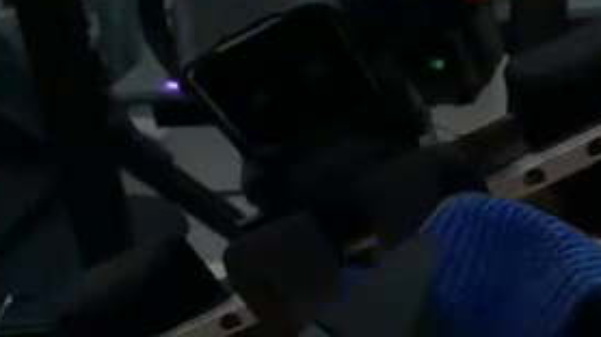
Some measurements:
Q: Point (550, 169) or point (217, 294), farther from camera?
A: point (217, 294)
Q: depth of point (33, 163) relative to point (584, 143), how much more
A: 1.449 m
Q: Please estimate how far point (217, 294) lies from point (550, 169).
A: 0.109 m
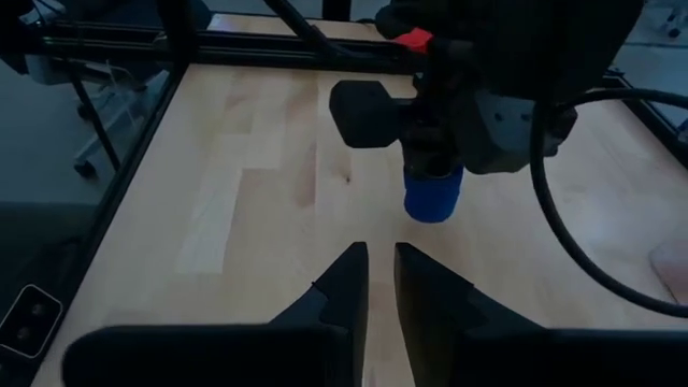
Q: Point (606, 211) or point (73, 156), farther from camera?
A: point (73, 156)
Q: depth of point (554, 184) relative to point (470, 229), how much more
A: 0.059 m
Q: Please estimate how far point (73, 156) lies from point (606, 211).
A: 1.703 m
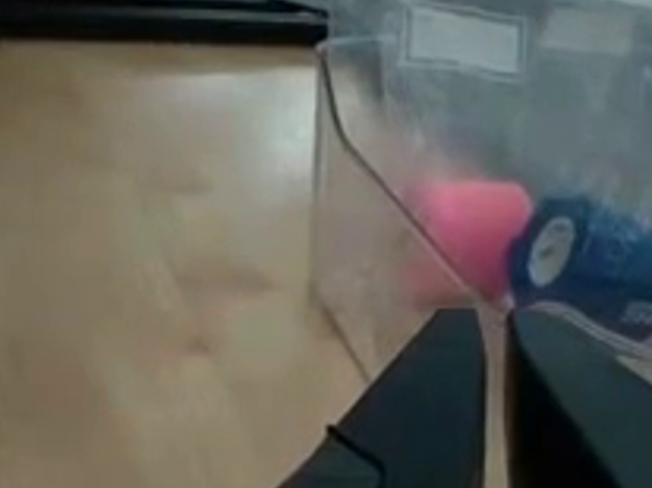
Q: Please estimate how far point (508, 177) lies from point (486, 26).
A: 0.068 m
